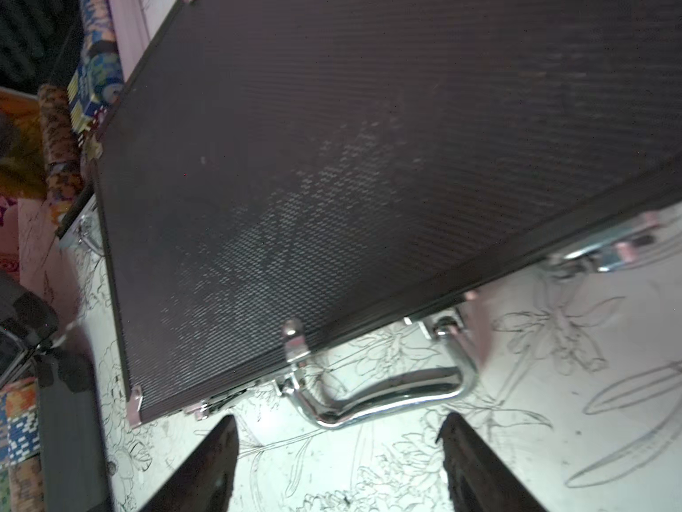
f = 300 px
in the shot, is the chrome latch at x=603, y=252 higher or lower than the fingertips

Higher

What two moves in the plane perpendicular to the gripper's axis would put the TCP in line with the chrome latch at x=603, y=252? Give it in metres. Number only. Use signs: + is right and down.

[0.075, -0.052]

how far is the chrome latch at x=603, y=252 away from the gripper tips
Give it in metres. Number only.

0.092

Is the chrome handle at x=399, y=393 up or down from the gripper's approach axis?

down

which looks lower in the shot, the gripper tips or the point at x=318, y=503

The point at x=318, y=503

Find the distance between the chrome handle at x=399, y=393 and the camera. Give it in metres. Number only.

0.160

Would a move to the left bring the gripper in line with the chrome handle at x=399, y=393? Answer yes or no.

No

